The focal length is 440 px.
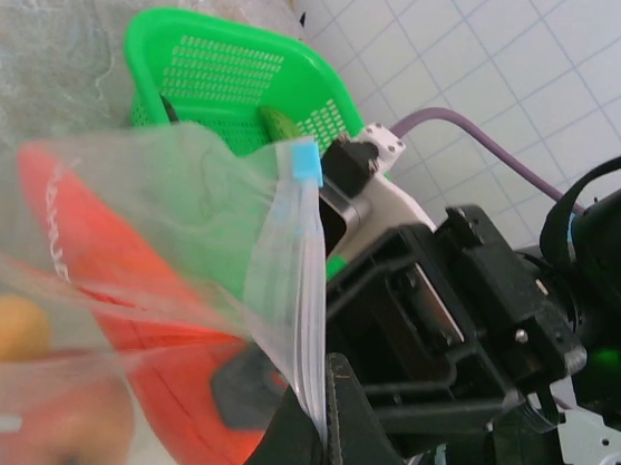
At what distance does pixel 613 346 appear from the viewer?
0.662 feet

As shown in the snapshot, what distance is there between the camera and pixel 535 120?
2.054ft

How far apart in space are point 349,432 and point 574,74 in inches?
26.49

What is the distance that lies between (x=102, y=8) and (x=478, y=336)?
49.7cm

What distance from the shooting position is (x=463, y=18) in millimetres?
637

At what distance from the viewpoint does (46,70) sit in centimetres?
38.3

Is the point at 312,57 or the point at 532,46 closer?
the point at 312,57

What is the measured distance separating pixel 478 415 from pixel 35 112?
39.8 cm

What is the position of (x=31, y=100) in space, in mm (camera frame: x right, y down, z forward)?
(-233, -110, 364)

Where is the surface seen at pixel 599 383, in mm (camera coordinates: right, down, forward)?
(139, 73, 207)

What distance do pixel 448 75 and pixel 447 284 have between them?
2.043ft

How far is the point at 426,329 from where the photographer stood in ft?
0.442

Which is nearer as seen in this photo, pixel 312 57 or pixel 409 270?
pixel 409 270

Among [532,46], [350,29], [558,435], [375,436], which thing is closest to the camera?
[375,436]

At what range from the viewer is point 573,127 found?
60.2cm

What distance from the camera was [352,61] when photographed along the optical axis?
75.7cm

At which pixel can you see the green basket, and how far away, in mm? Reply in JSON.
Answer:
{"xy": [231, 81], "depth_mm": 473}

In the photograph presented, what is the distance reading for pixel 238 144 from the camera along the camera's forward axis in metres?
0.498
